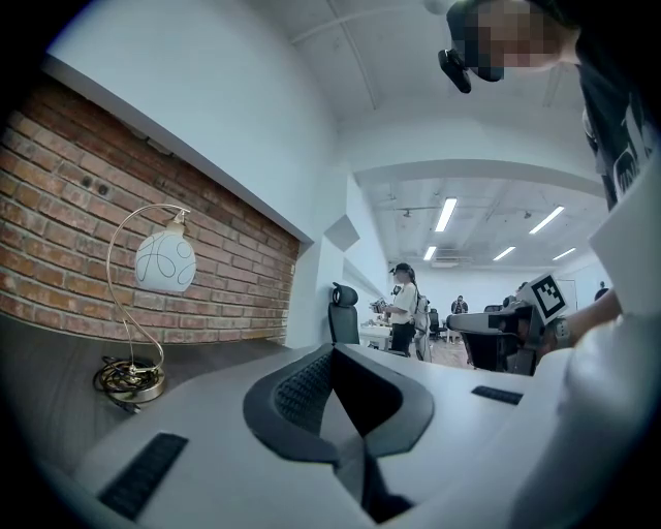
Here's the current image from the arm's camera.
**Question:** what depth is the spot at (451, 349) at
[metres] Round it.
**Answer:** 3.2

**Question:** What distance is the spot at (411, 242) from the camera at in metres? Round it.
**Answer:** 4.4

**Question:** So how far away from us is the spot at (306, 213) in this picture in metres? Round it.
**Answer:** 1.0

**Question:** If you stretched a string from the spot at (451, 361) straight to the spot at (451, 349), how long would it be in metres? Round it.
**Answer:** 1.1

**Question:** How far away does the spot at (451, 361) sit from the point where this was shot in metres? Round it.
**Answer:** 2.4

**Question:** In the actual world, the spot at (454, 365) is how far from the spot at (460, 283) in metres? Round it.
**Answer:** 3.1

